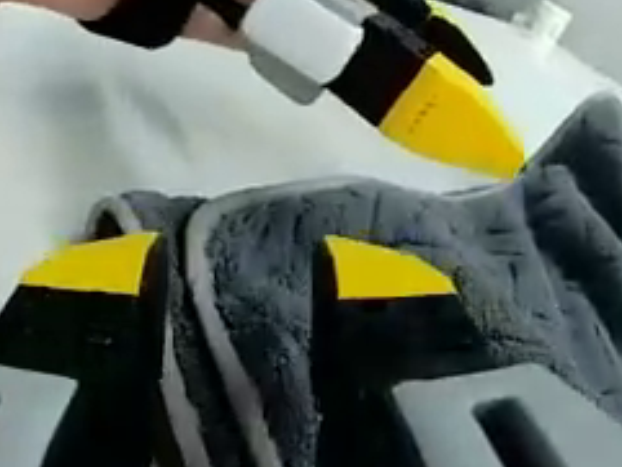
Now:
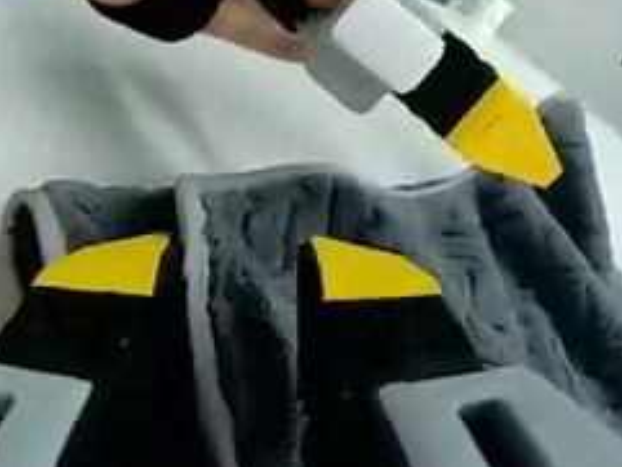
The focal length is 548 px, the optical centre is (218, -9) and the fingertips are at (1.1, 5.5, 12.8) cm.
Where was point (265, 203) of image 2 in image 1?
[315, 206]
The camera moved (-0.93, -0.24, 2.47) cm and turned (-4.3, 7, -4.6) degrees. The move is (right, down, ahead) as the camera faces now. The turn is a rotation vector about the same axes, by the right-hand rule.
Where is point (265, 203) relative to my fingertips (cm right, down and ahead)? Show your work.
In image 1: (315, 206)
Lens distortion: too large to triangulate
Depth by eye ≈ 15.8 cm
Right of the camera ≈ 1.4 cm
Down from the camera ≈ 6.5 cm
From the fingertips = (right, down, depth) − fingertips = (1.4, 6.5, 15.8) − (1.1, 5.5, 12.8) = (0.3, 1.0, 3.0) cm
If I closed now, would that point be between the fingertips? no
